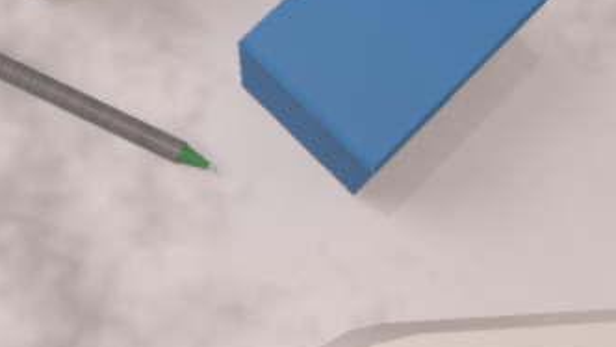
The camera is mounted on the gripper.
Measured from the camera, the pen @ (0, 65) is 0.19 m away.
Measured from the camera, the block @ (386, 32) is 0.16 m away.
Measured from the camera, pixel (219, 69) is 0.20 m away.
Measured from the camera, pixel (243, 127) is 0.20 m away.
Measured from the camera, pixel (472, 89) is 0.20 m away.
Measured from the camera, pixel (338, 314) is 0.19 m away.
